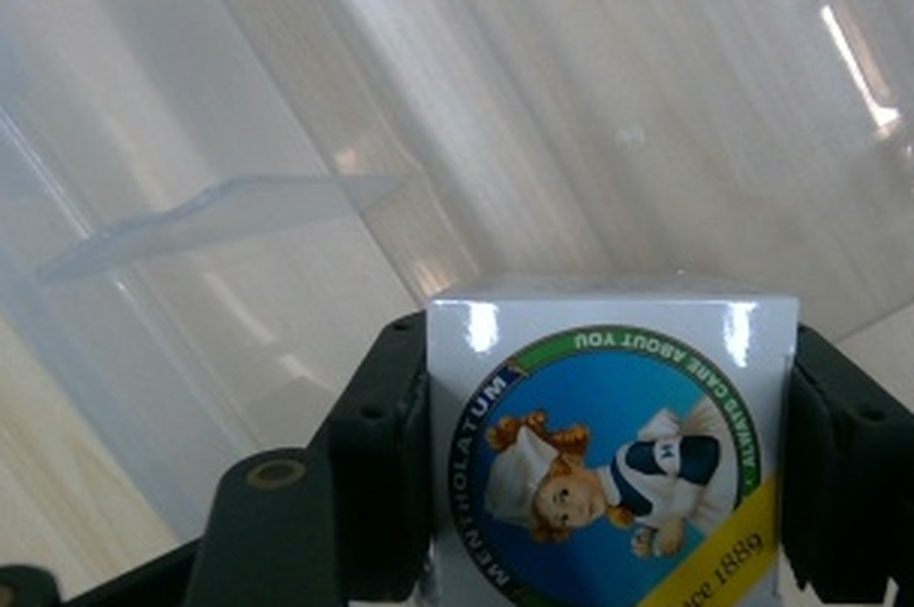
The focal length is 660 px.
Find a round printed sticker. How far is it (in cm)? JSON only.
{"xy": [605, 446], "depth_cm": 8.2}
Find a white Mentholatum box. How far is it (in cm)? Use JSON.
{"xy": [611, 377], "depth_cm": 8.1}
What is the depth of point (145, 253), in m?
0.169
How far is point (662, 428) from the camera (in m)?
0.082
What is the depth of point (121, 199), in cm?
16.6
